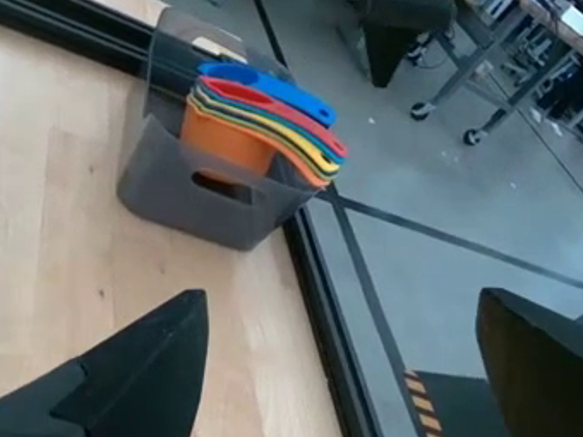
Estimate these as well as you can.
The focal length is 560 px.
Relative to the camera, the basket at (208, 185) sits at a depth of 0.39 meters.
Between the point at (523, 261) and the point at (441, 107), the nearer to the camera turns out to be the point at (523, 261).
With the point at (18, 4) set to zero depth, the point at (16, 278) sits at -0.15 meters.
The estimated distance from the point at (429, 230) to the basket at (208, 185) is 2.38 meters.
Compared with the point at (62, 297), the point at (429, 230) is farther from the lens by 2.33 meters.
